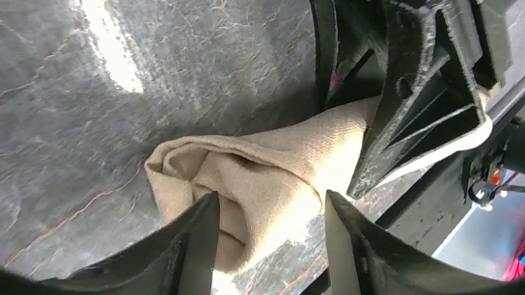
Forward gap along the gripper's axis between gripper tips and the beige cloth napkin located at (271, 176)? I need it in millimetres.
Approximately 16 millimetres
